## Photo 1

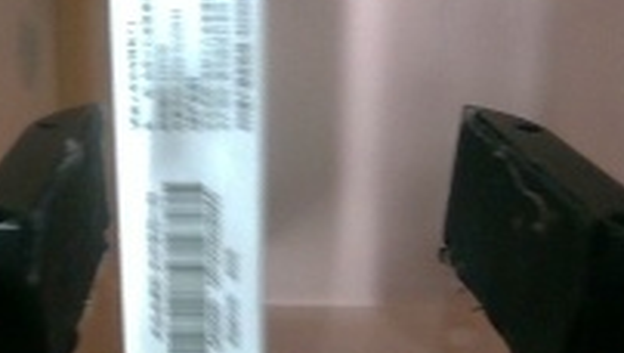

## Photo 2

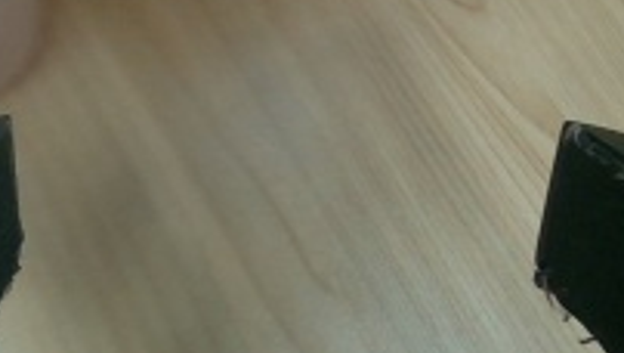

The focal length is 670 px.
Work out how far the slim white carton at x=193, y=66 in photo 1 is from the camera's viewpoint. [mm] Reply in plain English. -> It's about 108 mm away.
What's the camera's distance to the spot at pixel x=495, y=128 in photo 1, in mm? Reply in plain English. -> Close to 100 mm.
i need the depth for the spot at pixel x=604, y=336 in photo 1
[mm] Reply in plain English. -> Around 81 mm.
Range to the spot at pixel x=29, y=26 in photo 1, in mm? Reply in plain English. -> The camera is 157 mm from the spot at pixel x=29, y=26 in photo 1.
